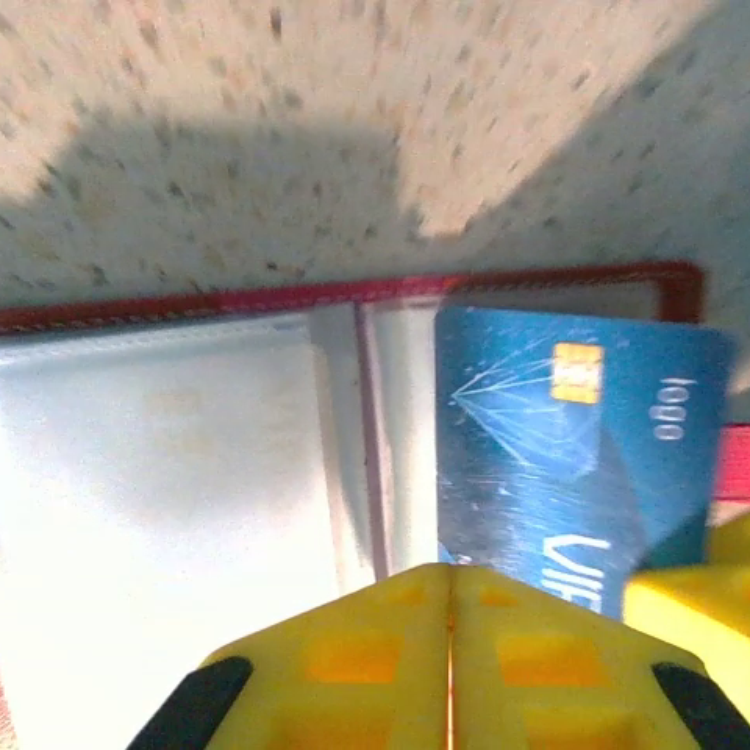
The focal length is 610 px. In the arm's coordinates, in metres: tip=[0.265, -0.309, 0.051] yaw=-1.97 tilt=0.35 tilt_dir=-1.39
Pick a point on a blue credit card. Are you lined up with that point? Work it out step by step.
Blue credit card: at (578, 422)
Where the gripper would land: (403, 498)
Offset right in the image ≈ 0.028 m
Offset up in the image ≈ 0.021 m
Image right, in the arm's axes = (cos(yaw), sin(yaw)) = (cos(-1.97), sin(-1.97)) = (-0.389, -0.921)
Image up, in the arm's axes = (-sin(yaw), cos(yaw)) = (0.921, -0.389)
Move = offset right * image right + offset up * image up = 0.028 * (-0.389, -0.921) + 0.021 * (0.921, -0.389) = (0.008, -0.034) m
Target = tip + move = (0.265, -0.309) + (0.008, -0.034) = (0.273, -0.343) m
Length of the move = sqrt(0.008^2 + (-0.034)^2) = 0.035 m
Lined up (within 0.02 m)? 0.035 >= 0.02, so no
